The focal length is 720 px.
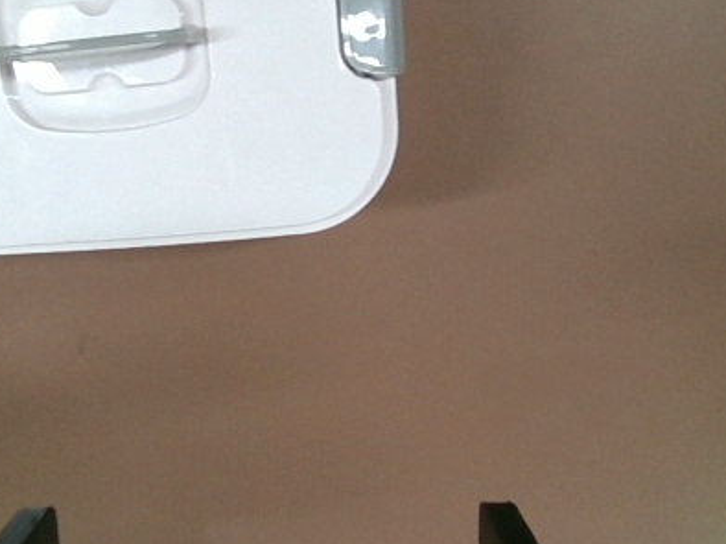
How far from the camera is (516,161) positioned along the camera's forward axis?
557mm

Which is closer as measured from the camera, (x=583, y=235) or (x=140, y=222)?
(x=140, y=222)

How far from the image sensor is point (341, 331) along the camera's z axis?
60.1cm

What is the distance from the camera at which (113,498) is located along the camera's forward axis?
65.7 cm

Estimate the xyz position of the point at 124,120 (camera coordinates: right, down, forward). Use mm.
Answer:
(-140, -88, 407)

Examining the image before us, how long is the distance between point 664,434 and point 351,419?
264 millimetres

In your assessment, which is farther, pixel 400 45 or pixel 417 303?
pixel 417 303

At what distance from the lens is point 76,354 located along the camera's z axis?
0.615 m

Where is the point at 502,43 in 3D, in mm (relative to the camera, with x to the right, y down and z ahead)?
(103, -170, 533)

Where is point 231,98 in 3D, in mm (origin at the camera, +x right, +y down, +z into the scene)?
(-75, -98, 399)

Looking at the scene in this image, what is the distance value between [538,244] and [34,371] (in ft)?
1.477

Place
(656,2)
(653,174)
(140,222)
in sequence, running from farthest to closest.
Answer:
(653,174) > (656,2) > (140,222)

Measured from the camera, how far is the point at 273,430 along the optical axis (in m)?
0.629

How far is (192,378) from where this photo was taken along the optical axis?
24.34 inches

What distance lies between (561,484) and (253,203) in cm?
39.3

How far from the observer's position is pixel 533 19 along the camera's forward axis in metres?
0.528

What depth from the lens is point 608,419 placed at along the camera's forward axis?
0.616 metres

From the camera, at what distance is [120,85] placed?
0.400 meters

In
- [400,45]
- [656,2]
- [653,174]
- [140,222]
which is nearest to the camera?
[400,45]

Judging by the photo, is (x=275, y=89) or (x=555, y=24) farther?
(x=555, y=24)

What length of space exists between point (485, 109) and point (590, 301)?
0.177 metres

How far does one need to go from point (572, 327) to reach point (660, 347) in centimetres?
7.4

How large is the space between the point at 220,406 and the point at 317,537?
156 mm
